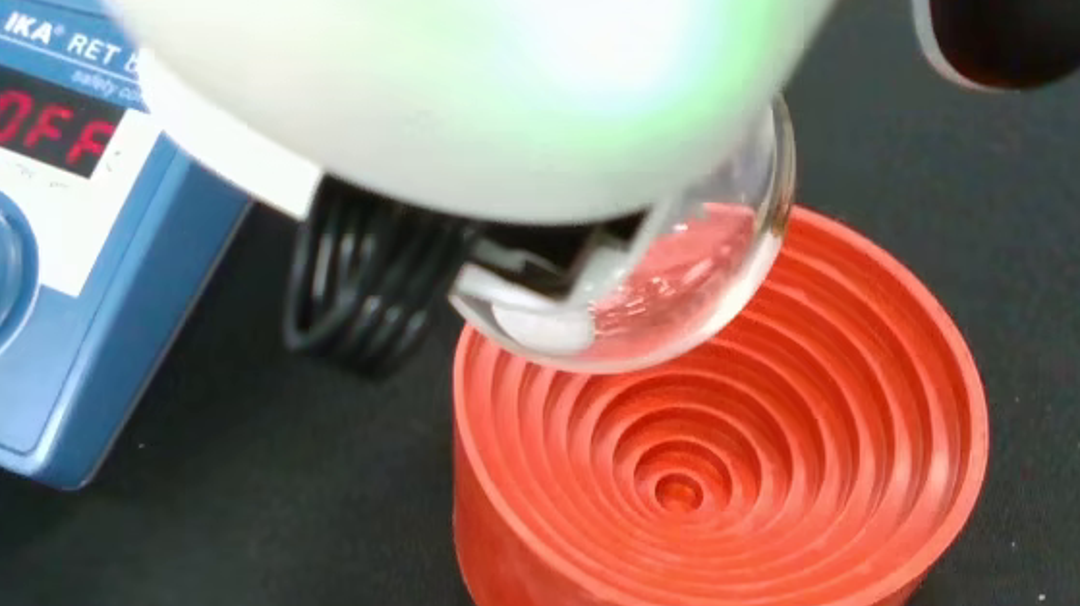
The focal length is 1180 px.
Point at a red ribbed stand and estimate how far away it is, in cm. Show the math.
Position in the image: (694, 535)
Opposite edges: (466, 581), (983, 392)
Apparent size = sqrt((983 - 466)^2 + (581 - 392)^2) = 550 px
Physical size ≈ 9.6 cm
Depth = focal length * physical size / apparent size = 1180 * 9.6 / 550 = 20.6 cm
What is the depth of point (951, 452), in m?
0.20
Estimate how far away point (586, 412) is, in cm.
21.7
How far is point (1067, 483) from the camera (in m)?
0.25
